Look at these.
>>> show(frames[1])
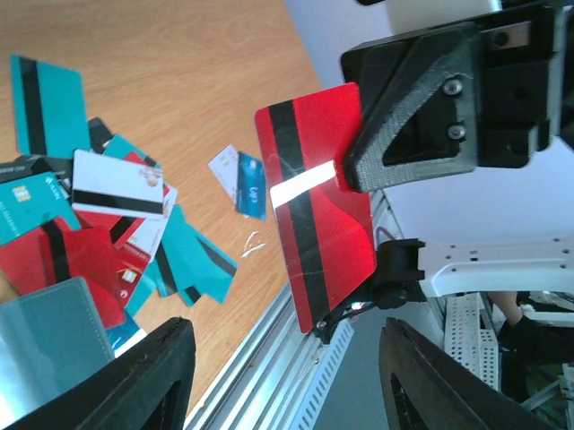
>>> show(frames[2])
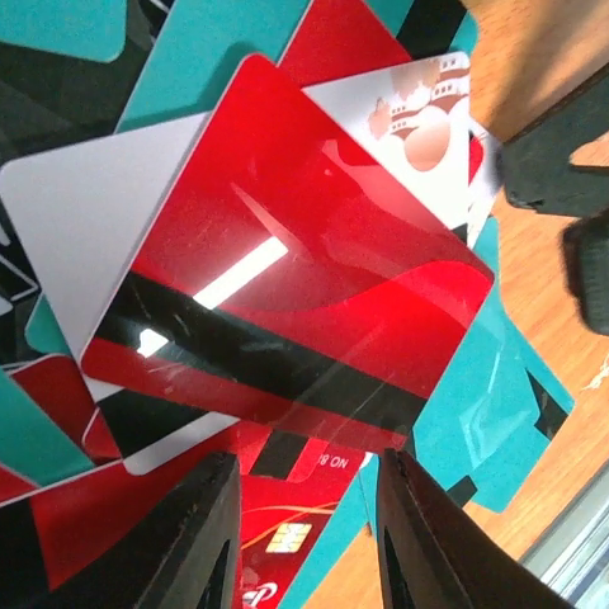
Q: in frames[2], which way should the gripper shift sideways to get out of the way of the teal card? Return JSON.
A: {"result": "right"}
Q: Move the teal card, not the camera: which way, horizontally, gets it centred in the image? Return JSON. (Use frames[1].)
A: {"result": "right"}
